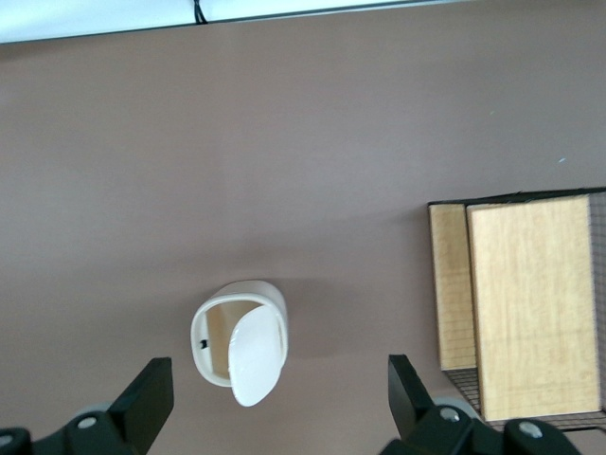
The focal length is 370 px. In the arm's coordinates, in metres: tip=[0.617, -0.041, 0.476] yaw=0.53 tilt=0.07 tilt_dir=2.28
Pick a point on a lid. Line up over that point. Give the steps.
Lid: at (256, 343)
Spot straight below the gripper: (306, 242)
Error right in the picture ~ -0.067 m
Error up in the picture ~ -0.121 m
Picture right, in the arm's axes = (cos(yaw), sin(yaw)) = (cos(0.53), sin(0.53)) = (0.863, 0.506)
Picture up, in the arm's axes = (-sin(yaw), cos(yaw)) = (-0.506, 0.863)
Move = error right * picture right + error up * picture up = -0.067 * (0.863, 0.506) + (-0.121) * (-0.506, 0.863) = (0.003, -0.138) m
Target = tip + move = (0.617, -0.041) + (0.003, -0.138) = (0.620, -0.179) m
Length of the move = sqrt(0.003**2 + (-0.138)**2) = 0.138 m
Lined up to begin with (within 0.02 m)? 0.138 >= 0.02, so no
